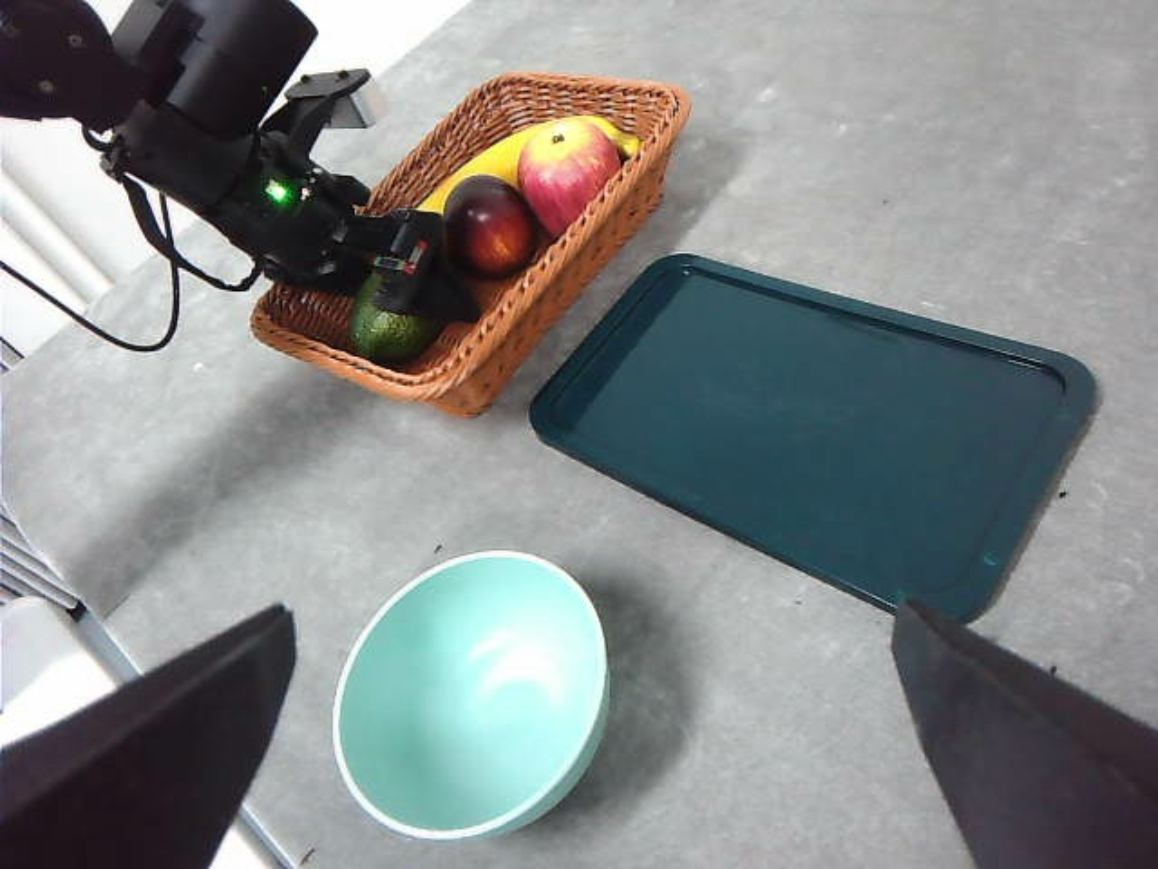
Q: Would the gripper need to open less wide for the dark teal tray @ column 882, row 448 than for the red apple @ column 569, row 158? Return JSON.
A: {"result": "no"}
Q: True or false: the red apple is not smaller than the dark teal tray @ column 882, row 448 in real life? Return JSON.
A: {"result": "false"}
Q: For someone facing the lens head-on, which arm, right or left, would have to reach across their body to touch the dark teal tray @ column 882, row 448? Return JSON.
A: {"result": "right"}
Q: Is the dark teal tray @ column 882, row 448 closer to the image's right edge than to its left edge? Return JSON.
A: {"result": "yes"}
